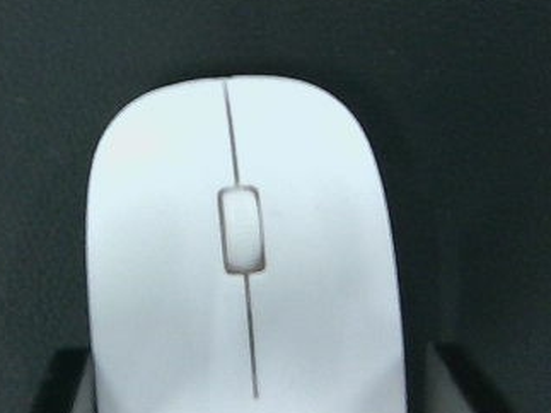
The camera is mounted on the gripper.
The planar move that aligns the end effector with the white mouse near <239, 198> is zero centimetres left and four centimetres up.
